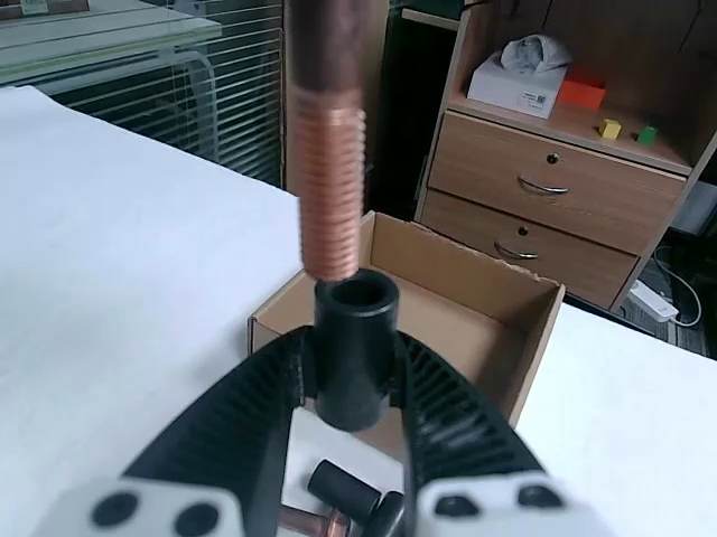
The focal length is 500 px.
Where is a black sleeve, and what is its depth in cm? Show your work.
Location: (356, 352)
Edges: (315, 349), (396, 351)
Size in pixels = √((396 - 315)² + (351 - 349)²) = 81 px
Actual size ≈ 2.0 cm
Distance from the camera = focal length × actual size / size in pixels = 500 × 2.0 / 81 = 12.3 cm
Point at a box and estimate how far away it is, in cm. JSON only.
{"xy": [471, 303], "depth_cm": 39.6}
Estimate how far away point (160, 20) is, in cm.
97.8
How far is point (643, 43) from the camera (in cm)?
120.2
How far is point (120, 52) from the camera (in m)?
0.852
